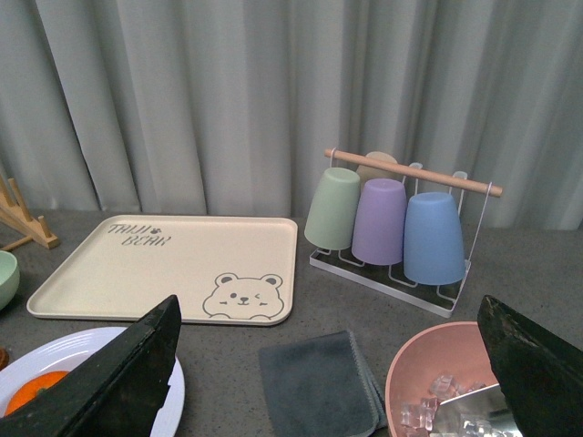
Tell me the distance between the camera and the plate located at (64, 354).
[a] 8.4 inches
[b] 32.9 inches
[c] 65.2 inches
[d] 16.6 inches
[d]
checking depth order, the grey cloth or the purple cup located at (379, 223) nearer the camera?
[a] the purple cup
[b] the grey cloth
[b]
Compute the real length of the blue cup located at (434, 261).
[a] 4.6 inches
[b] 8.6 inches
[a]
width of the purple cup located at (379, 223)?
[a] 2.6 inches
[b] 5.7 inches
[c] 1.2 inches
[a]
